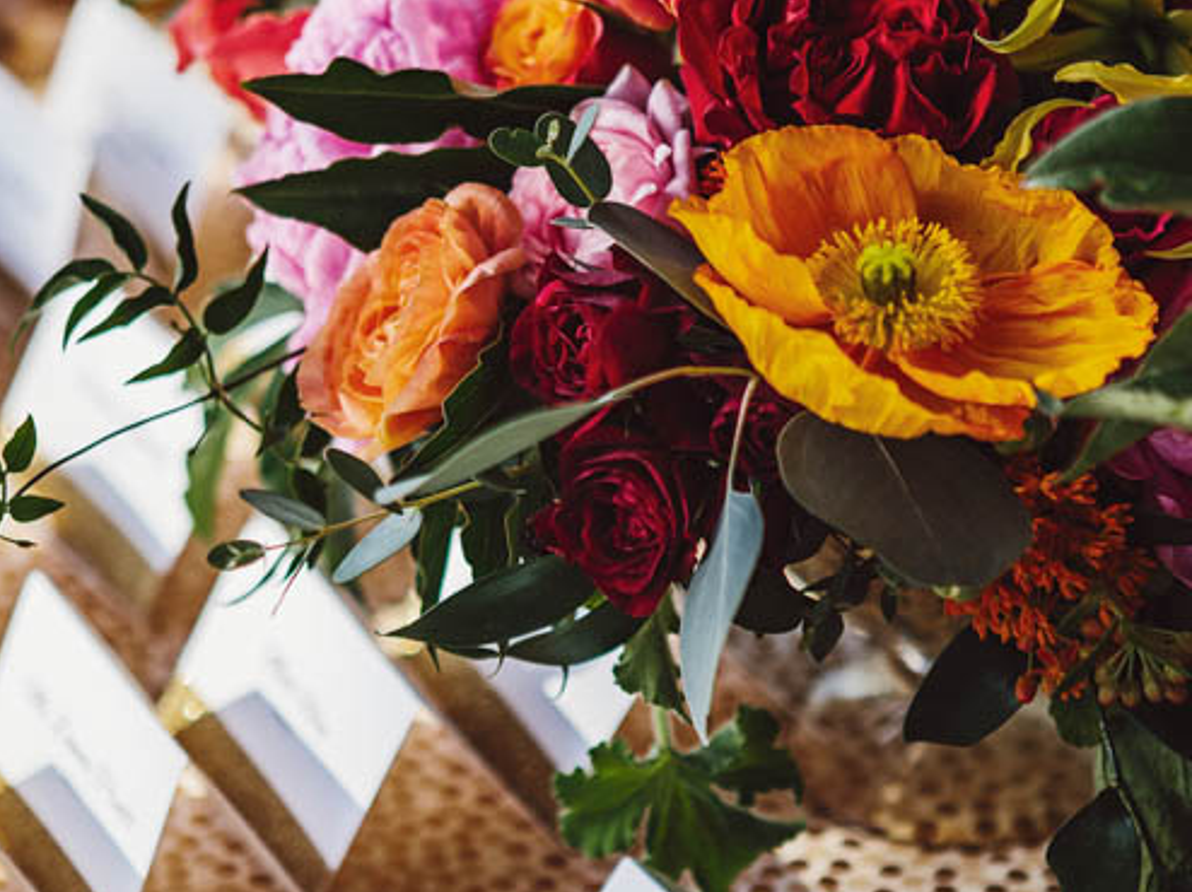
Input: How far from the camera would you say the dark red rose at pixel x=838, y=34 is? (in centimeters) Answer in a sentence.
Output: The dark red rose at pixel x=838, y=34 is at a depth of 75.7 centimeters.
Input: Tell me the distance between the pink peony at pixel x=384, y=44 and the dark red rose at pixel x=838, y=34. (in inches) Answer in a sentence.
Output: The 3D distance between the pink peony at pixel x=384, y=44 and the dark red rose at pixel x=838, y=34 comes to 5.1 inches.
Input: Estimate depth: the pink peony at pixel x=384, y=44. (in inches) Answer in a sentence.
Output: Along the camera's viewing axis, the pink peony at pixel x=384, y=44 is 33.0 inches out.
